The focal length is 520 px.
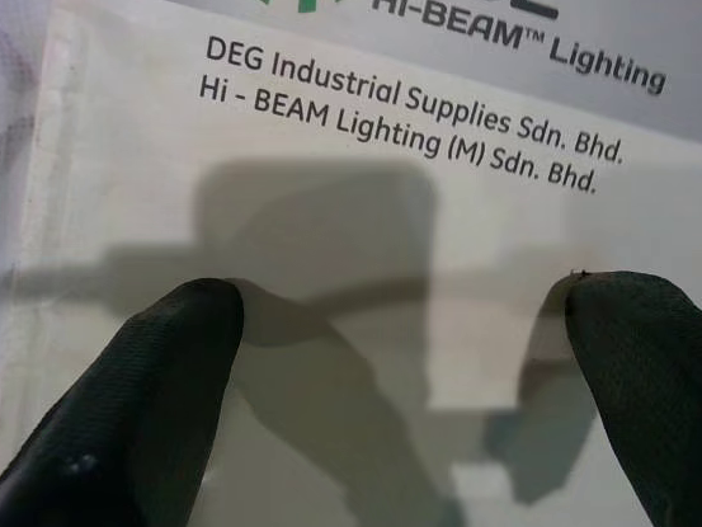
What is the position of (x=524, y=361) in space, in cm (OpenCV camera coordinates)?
(3.7, 2.1, 10.8)

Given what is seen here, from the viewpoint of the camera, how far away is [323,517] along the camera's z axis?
0.114m

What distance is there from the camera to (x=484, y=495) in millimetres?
116

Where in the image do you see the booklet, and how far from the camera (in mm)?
(378, 217), 100 mm

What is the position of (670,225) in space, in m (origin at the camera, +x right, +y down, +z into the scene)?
(0.066, -0.008, 0.103)

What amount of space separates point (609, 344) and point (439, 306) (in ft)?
0.110

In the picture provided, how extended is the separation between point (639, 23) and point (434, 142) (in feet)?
0.145

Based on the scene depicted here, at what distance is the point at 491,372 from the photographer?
4.28 inches

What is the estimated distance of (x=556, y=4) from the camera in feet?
0.299

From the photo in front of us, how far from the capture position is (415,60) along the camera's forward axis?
9.3 centimetres

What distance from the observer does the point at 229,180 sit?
0.098 meters

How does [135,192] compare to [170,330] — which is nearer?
[170,330]

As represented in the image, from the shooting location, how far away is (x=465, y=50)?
0.305ft

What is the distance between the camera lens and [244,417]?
108mm

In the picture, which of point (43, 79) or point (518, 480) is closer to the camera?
point (43, 79)

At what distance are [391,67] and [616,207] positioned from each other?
0.175 ft

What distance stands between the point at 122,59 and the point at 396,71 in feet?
0.161
